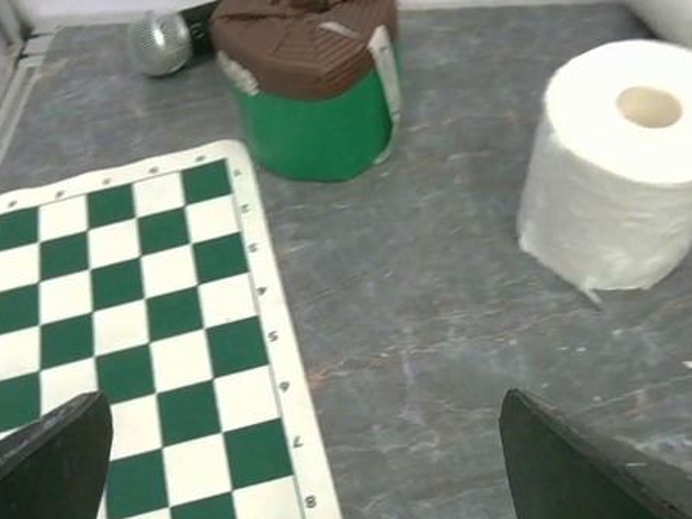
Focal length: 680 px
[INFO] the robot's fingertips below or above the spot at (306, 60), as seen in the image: below
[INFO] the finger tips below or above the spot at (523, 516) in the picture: above
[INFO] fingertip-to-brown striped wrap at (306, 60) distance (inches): 12
